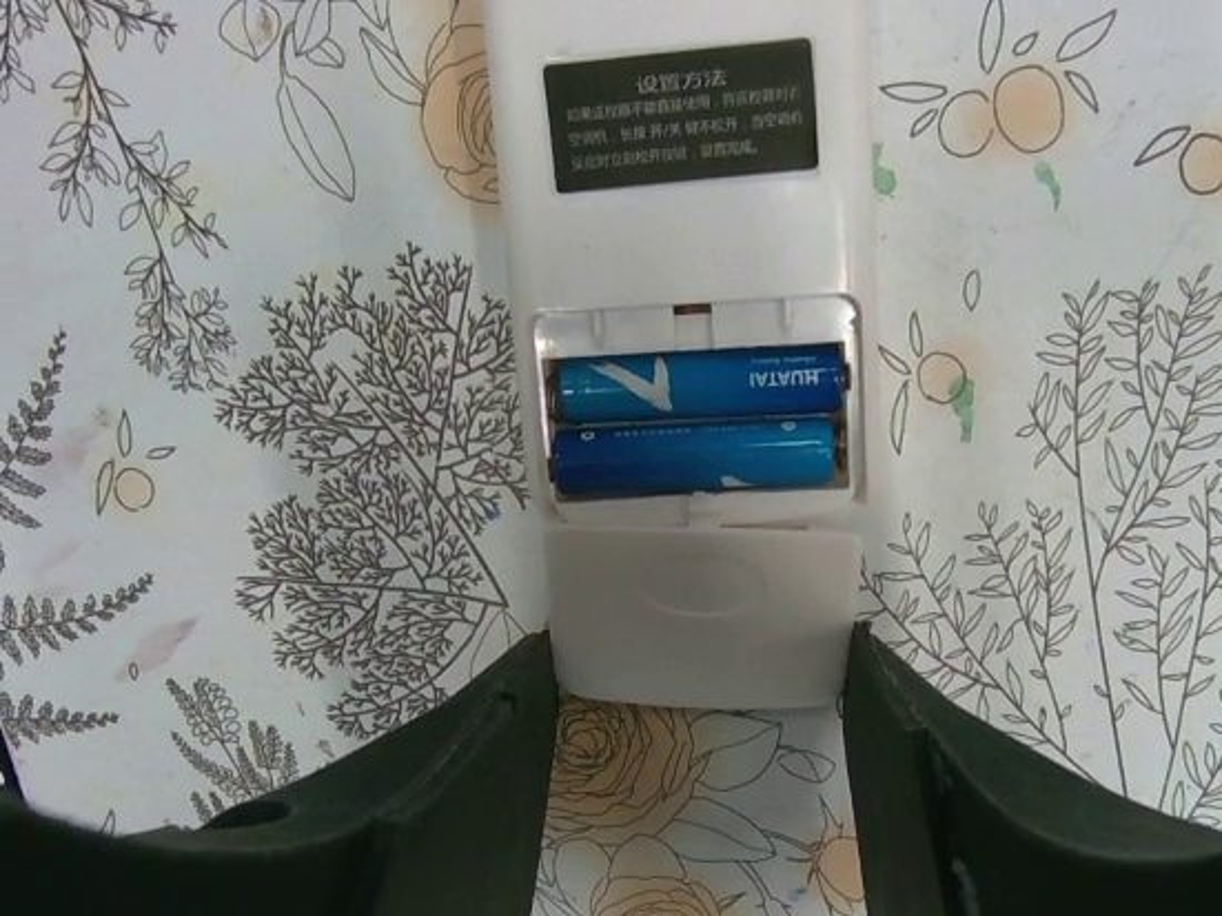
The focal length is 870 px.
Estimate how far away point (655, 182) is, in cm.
12.1
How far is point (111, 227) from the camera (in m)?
0.142
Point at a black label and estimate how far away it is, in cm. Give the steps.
Pixel: (717, 112)
Endpoints: (552, 128), (812, 103)
Apparent size = √((812 − 552)² + (128 − 103)²) = 261 px
Actual size ≈ 3.6 cm
Depth = focal length × actual size / apparent size = 870 × 3.6 / 261 = 12.0 cm
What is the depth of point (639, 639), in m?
0.140
